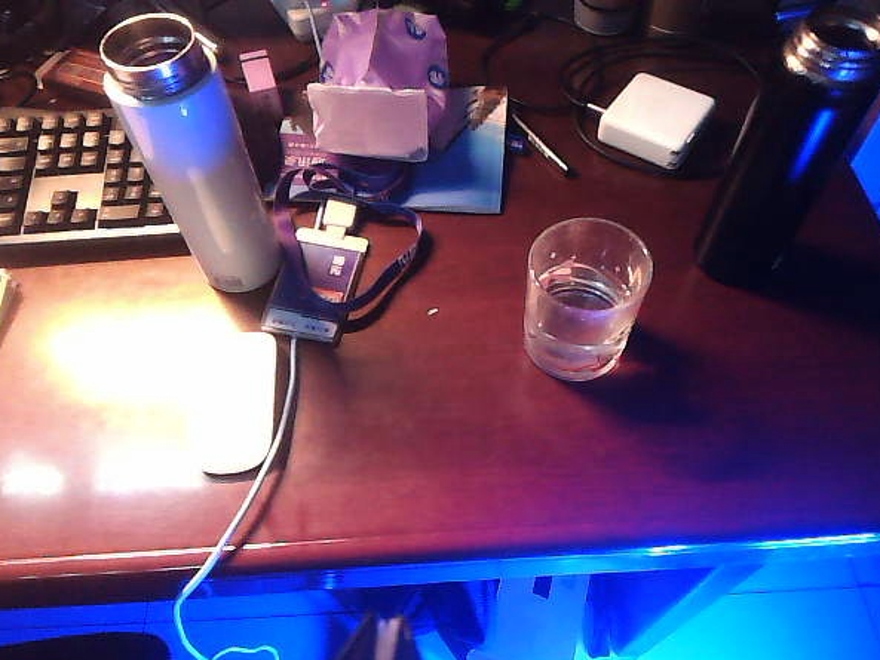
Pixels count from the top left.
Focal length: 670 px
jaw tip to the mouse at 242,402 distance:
0.411 m
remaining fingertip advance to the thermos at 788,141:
0.371 m
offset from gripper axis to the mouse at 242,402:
left: 0.144 m / down: 0.182 m
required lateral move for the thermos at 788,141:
right
